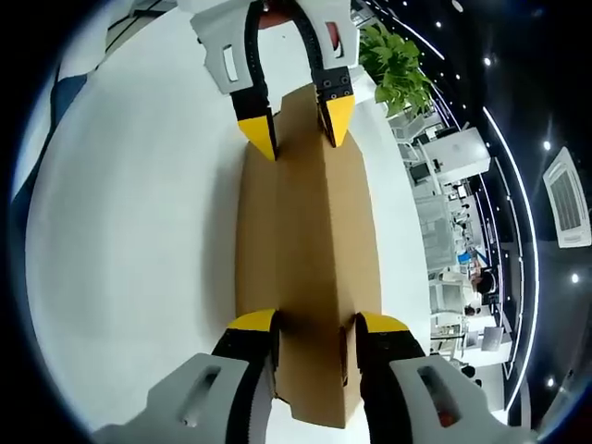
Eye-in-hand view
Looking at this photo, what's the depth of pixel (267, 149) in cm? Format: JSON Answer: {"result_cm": 14}
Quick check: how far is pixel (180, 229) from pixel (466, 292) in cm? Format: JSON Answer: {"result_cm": 241}
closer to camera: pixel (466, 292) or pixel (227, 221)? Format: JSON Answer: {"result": "pixel (227, 221)"}
